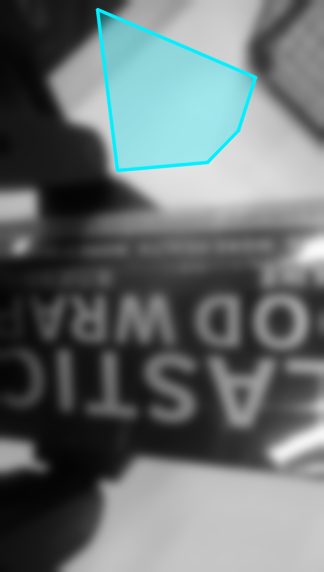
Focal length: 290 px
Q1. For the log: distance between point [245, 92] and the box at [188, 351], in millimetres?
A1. Best guess: 251 mm.

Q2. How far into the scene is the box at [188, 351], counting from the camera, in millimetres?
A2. Its depth is about 56 mm.

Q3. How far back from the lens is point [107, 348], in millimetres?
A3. Around 59 mm.

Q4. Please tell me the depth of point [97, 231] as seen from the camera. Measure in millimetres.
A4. About 61 mm.

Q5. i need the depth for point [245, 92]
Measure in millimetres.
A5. Approximately 233 mm.

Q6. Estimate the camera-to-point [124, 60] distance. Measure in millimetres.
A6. Roughly 247 mm.

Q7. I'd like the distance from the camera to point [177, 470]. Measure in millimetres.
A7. The camera is 225 mm from point [177, 470].

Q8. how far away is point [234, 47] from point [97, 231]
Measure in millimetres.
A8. Close to 258 mm.

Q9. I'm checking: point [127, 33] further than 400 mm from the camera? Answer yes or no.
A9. no

